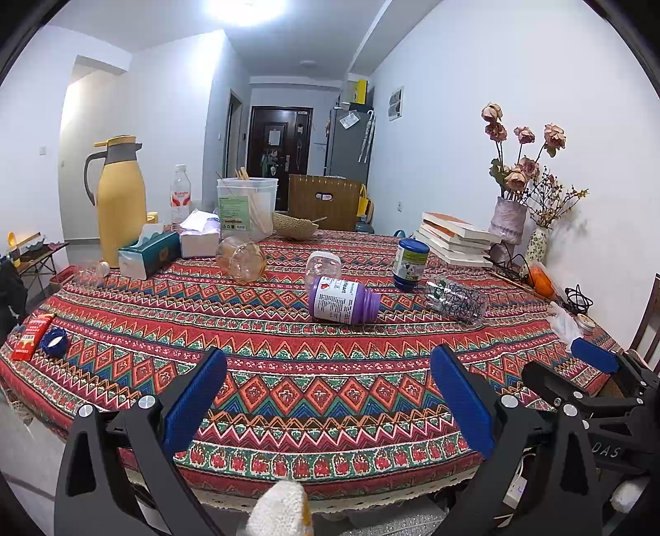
The spot at <352, 309> to the spot at <341, 152>, how far? In inches, please. No need to be exact. Tell me briefly.
Around 121in.
How much is the distance from the spot at <472, 469> to the spot at <330, 441>? In inches, please. No need to be exact. Tell me briefly.
It comes to 6in.
Report the depth value at the spot at <508, 350>. In inches, please. No need to be exact. Tell me briefly.
Approximately 13in.
In this picture, how far from the camera is the spot at <462, 161>? In inches, please. No need to be exact. Tell me briefly.
It's roughly 46in from the lens.
So which is further, the spot at <341, 152> or the spot at <472, 469>? Tell me briefly.
My answer is the spot at <341, 152>.
